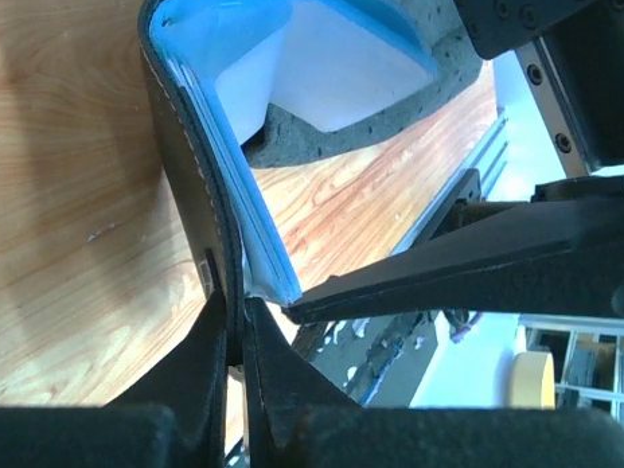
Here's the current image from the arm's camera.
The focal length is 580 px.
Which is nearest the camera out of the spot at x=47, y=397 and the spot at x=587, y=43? spot at x=587, y=43
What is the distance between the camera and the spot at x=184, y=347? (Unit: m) 0.102
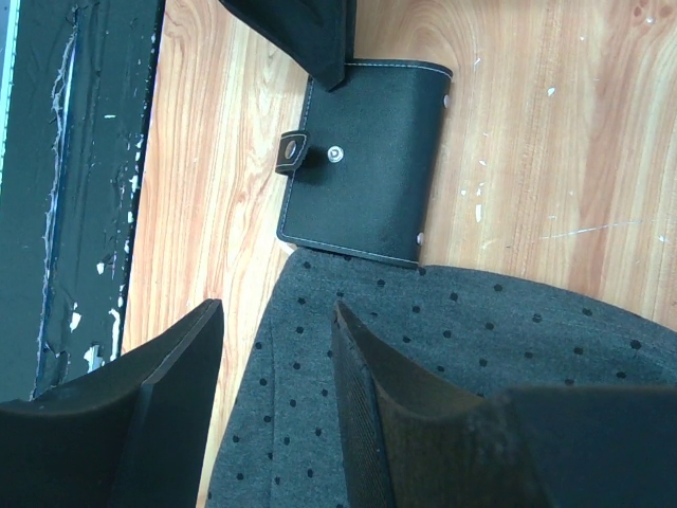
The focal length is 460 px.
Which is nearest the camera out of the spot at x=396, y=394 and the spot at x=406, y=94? spot at x=396, y=394
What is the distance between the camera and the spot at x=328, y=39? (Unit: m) 0.224
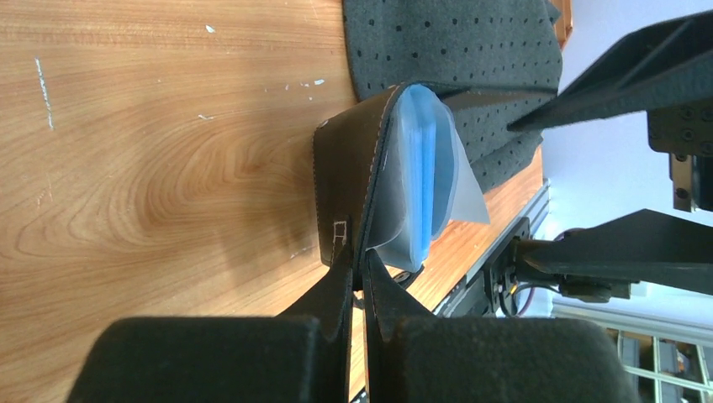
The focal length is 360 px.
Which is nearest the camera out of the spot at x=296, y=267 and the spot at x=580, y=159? spot at x=296, y=267
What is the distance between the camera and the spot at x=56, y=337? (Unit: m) 0.122
